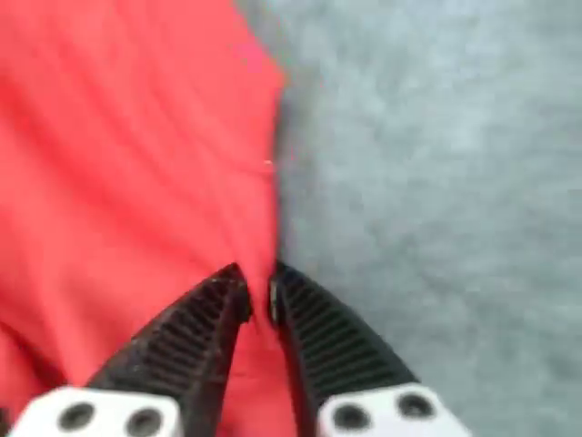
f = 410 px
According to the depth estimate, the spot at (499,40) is 10.8 cm from the camera.
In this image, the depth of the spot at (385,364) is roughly 8.9 cm.
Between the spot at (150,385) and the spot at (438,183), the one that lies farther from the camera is the spot at (438,183).
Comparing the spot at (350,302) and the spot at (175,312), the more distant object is the spot at (350,302).
